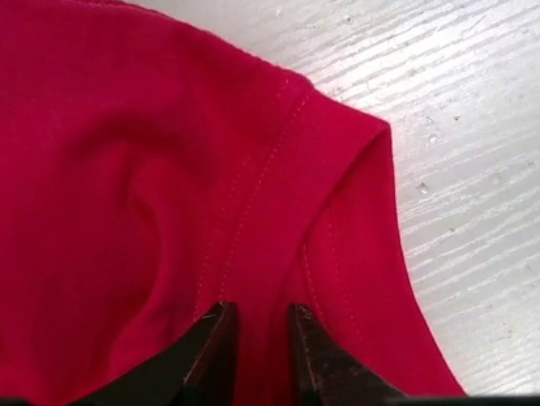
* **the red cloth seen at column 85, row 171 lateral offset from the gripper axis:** Left: 4 cm.
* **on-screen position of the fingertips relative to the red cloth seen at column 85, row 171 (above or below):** Below.
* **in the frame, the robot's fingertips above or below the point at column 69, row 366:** Above.
